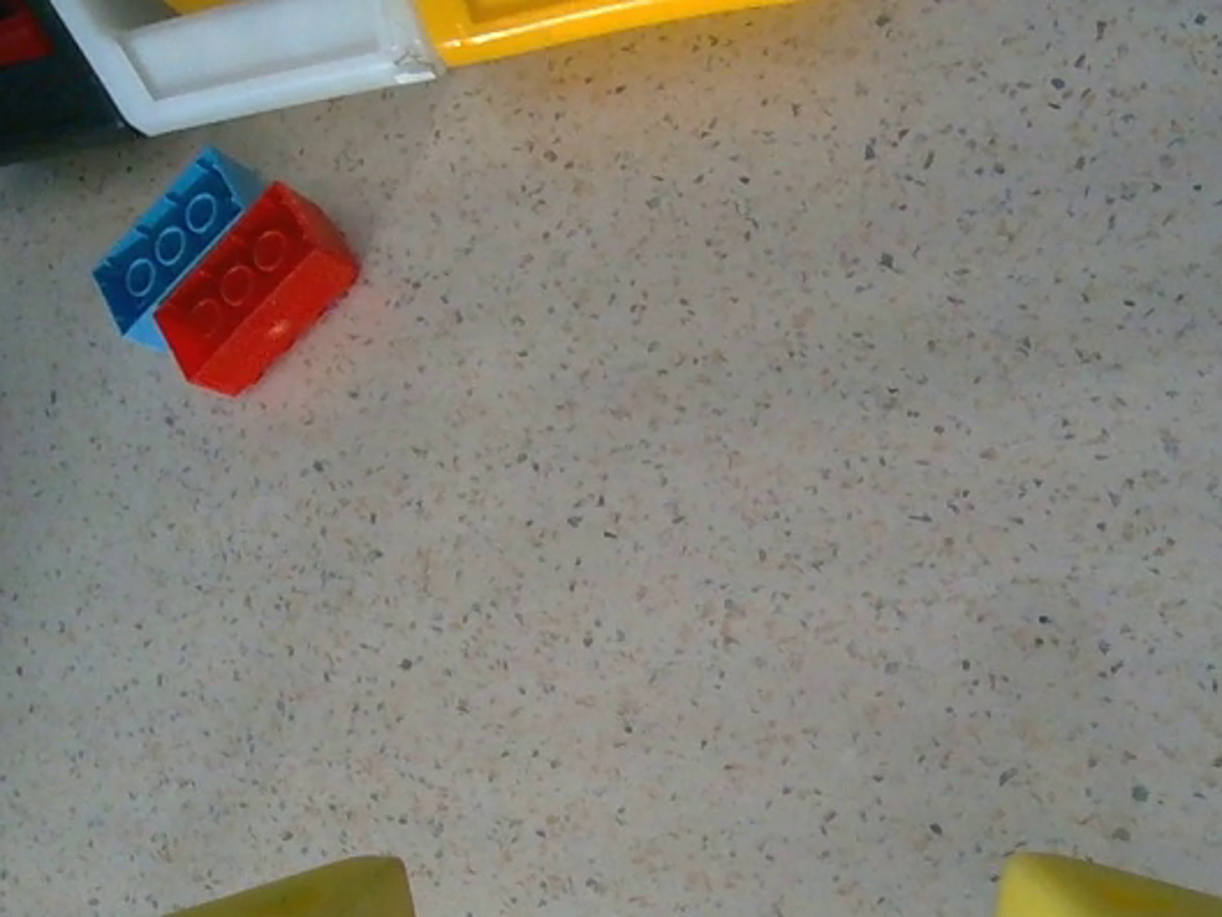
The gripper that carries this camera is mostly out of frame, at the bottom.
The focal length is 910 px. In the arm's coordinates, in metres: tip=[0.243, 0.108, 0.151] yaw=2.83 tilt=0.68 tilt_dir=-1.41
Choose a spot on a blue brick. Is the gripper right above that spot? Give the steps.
Blue brick: pixel (172, 230)
Going straight down, the gripper lands at: (897, 774)
Offset right in the picture ≈ -0.228 m
Offset up in the picture ≈ 0.176 m
Picture right, in the arm's axes = (cos(yaw), sin(yaw)) = (cos(2.83), sin(2.83)) = (-0.952, 0.307)
Picture up, in the arm's axes = (-sin(yaw), cos(yaw)) = (-0.307, -0.952)
Move = offset right × picture right + offset up × picture up = -0.228 × (-0.952, 0.307) + 0.176 × (-0.307, -0.952) = (0.163, -0.238) m
Goal = tip + move = (0.243, 0.108) + (0.163, -0.238) = (0.406, -0.130) m
Length of the move = √(0.163² + (-0.238)²) = 0.288 m
Lined up (within 0.02 m)? 0.288 ≥ 0.02, so no
